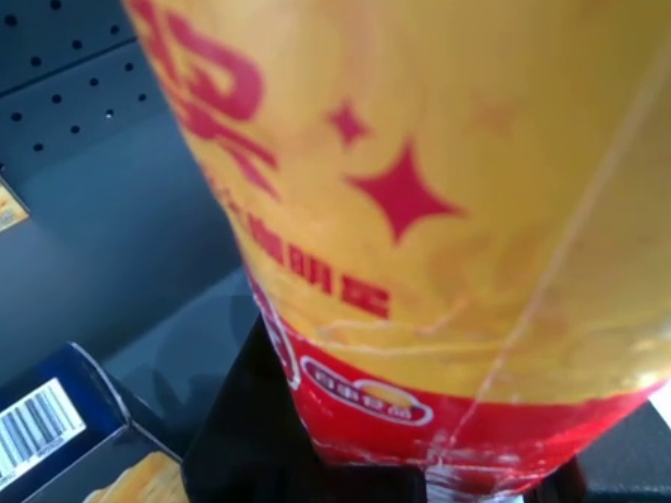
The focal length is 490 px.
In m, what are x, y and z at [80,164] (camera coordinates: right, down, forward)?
(-0.196, -0.067, 0.394)

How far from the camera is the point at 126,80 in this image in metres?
0.401

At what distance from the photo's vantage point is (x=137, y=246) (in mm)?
356

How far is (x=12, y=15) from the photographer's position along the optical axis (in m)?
0.326

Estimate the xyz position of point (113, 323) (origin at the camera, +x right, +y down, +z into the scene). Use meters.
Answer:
(-0.142, 0.047, 0.326)

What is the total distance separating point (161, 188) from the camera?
1.257ft

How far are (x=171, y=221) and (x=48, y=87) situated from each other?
0.411 feet

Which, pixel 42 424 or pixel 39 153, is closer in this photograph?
pixel 42 424

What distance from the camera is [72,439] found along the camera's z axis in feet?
0.496

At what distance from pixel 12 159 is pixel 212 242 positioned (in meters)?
0.153

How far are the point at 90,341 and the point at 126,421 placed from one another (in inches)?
7.30

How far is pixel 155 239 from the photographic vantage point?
0.360 m

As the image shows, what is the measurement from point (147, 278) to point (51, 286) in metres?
0.059

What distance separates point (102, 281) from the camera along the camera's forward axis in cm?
34.0

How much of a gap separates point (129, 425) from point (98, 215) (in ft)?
0.815

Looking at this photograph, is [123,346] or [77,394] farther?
[123,346]

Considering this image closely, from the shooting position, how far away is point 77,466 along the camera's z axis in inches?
5.85

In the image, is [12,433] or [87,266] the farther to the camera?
[87,266]

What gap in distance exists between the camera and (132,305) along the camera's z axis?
0.334 metres

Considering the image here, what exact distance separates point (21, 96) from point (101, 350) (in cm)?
18.5

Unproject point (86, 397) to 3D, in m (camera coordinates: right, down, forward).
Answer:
(-0.078, 0.046, 0.158)
